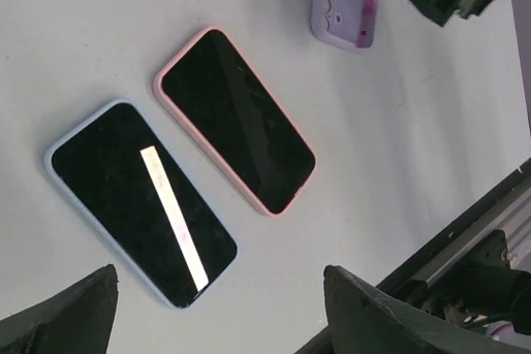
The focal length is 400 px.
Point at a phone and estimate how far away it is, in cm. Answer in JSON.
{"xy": [111, 165], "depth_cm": 26.8}
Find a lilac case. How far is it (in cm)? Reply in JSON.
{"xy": [345, 2], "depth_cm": 37.6}
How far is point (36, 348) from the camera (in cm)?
8.7
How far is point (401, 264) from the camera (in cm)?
45.4
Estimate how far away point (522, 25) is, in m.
0.558
